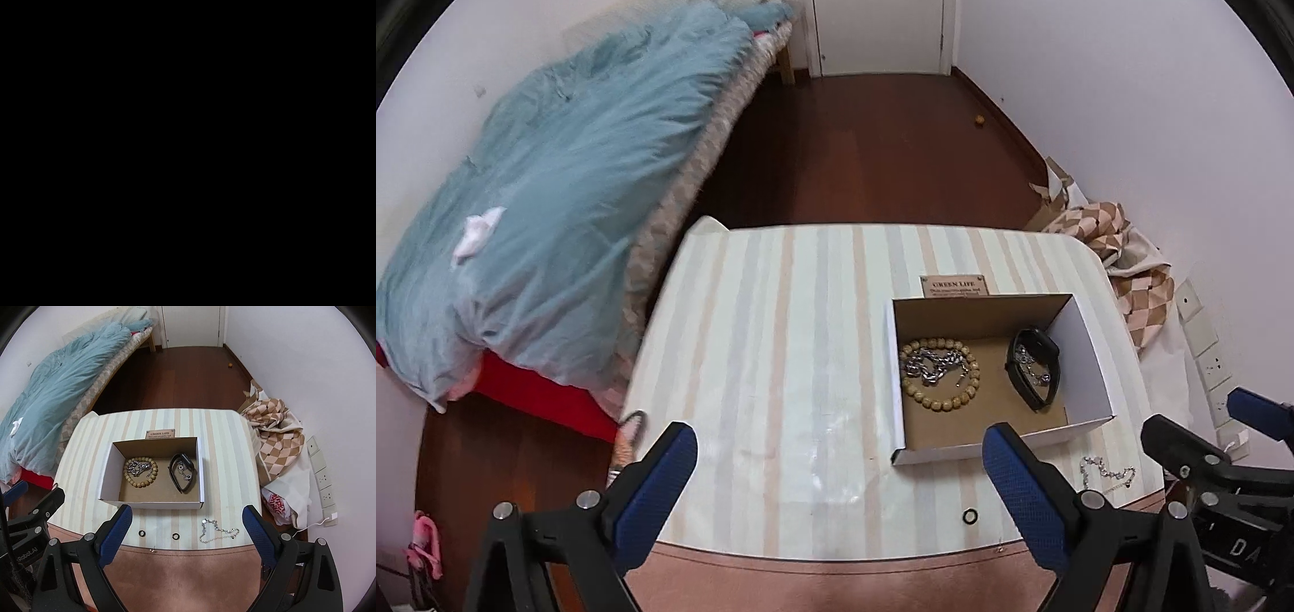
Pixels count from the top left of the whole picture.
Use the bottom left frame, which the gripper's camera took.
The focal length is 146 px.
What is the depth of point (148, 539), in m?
0.25
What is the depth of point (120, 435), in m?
0.36
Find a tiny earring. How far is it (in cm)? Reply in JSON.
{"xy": [153, 550], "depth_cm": 24.3}
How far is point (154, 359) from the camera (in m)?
1.50
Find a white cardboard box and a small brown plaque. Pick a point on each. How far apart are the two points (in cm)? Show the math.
White cardboard box: pixel (150, 505), depth ~ 23.4 cm
Small brown plaque: pixel (160, 433), depth ~ 36.0 cm
Offset across the image ~ 14.8 cm
Depth offset = 36.0 - 23.4 = 12.6 cm
Distance = sqrt(offset across the image**2 + depth offset**2) = sqrt(14.8**2 + 12.6**2) = 19.4 cm
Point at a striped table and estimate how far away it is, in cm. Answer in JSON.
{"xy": [225, 452], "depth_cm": 32.9}
